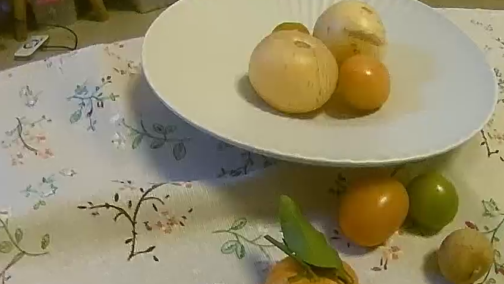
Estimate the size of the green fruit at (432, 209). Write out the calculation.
True size ≈ 3.0 cm
Endpoints: (432, 171), (433, 233)
Size in the image = √((433 − 432)² + (233 − 171)²) = 62 px
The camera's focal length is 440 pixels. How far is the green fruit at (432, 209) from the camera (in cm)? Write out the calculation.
Distance = focal length × true size / size in the image = 440 × 3.0 / 62 = 21.3 cm
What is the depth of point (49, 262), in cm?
17.9
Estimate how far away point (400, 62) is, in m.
0.29
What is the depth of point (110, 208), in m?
0.19
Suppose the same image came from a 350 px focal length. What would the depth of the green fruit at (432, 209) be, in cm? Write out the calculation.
Distance = focal length × true size / size in the image = 350 × 3.0 / 62 = 16.9 cm
